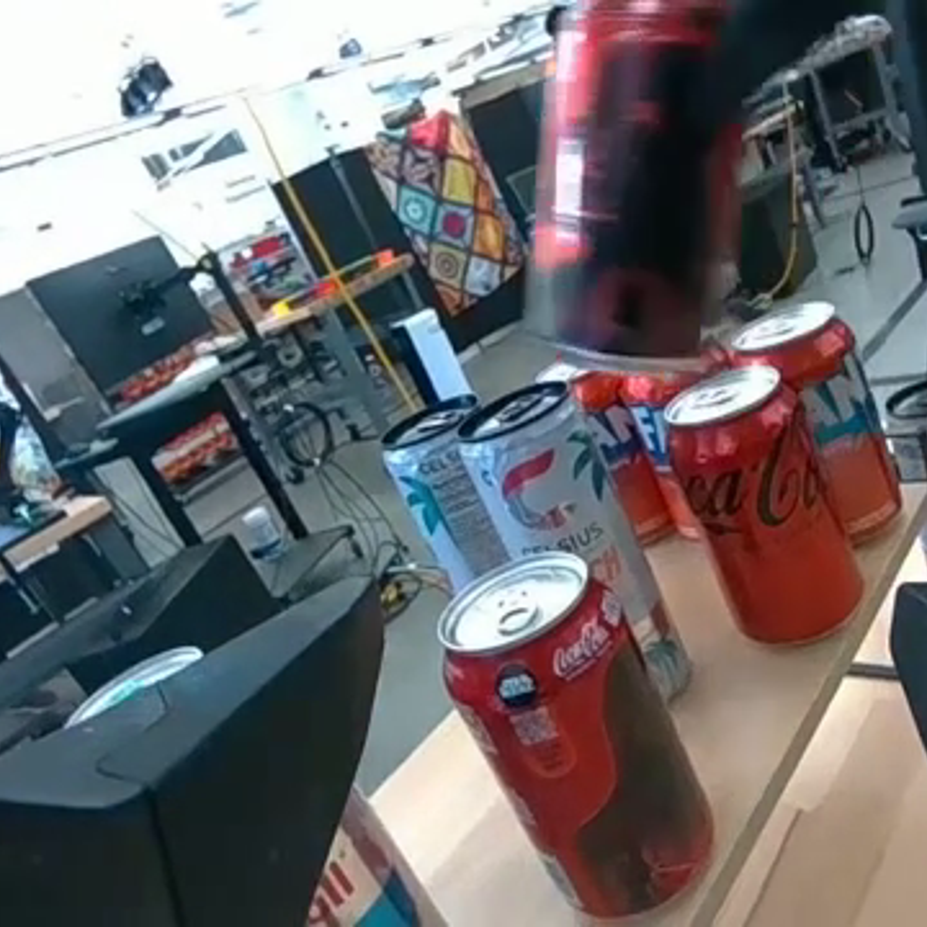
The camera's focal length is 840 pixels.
Input: If I'm facing the camera, should I look to my left or right of the red cola can @ [799, 338] to find the red Coca-Cola can @ [560, 704]?
Output: right
Input: Which border of the image, right or left, is nearer to the red cola can @ [799, 338]?
Output: right
